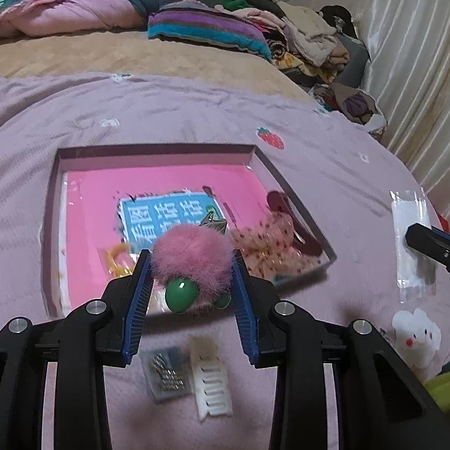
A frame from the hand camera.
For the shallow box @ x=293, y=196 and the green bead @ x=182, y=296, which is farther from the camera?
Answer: The shallow box
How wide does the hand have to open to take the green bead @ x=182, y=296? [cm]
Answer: 1.3 cm
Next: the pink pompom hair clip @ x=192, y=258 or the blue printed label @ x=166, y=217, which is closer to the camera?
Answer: The pink pompom hair clip
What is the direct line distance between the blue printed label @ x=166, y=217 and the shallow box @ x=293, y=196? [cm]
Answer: 17.5 cm
